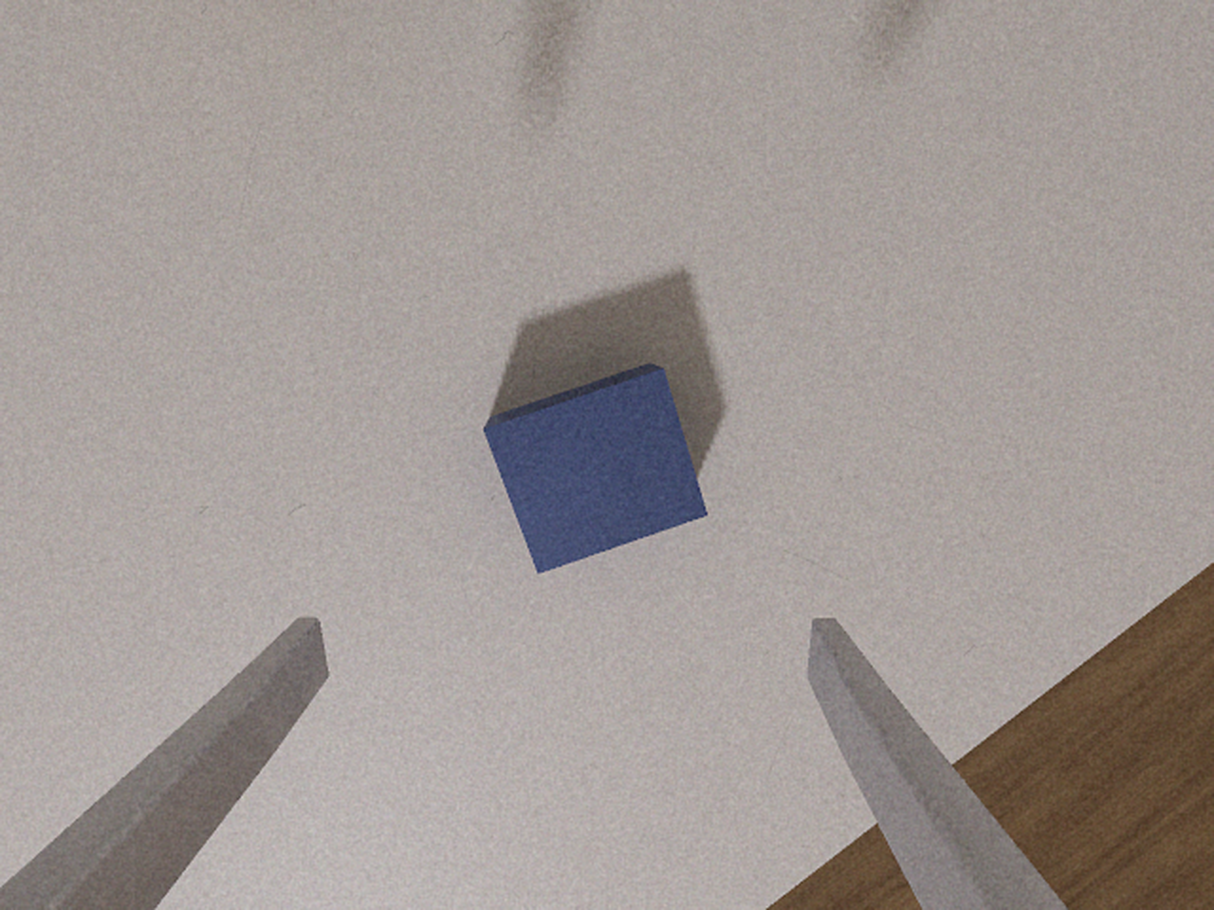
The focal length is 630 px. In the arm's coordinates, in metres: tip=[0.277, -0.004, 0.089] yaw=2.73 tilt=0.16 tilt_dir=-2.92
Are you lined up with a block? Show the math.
Block: at (596, 467)
Spot straight below the gripper: (554, 519)
Error right in the picture ~ 0.012 m
Error up in the picture ~ 0.015 m
Picture right, in the arm's axes = (cos(yaw), sin(yaw)) = (cos(2.73), sin(2.73)) = (-0.916, 0.400)
Picture up, in the arm's axes = (-sin(yaw), cos(yaw)) = (-0.400, -0.916)
Move = error right * picture right + error up * picture up = 0.012 * (-0.916, 0.400) + 0.015 * (-0.400, -0.916) = (-0.017, -0.009) m
Goal = tip + move = (0.277, -0.004) + (-0.017, -0.009) = (0.260, -0.013) m
Length of the move = sqrt((-0.017)**2 + (-0.009)**2) = 0.019 m
Lined up (within 0.02 m)? 0.019 < 0.02, so yes
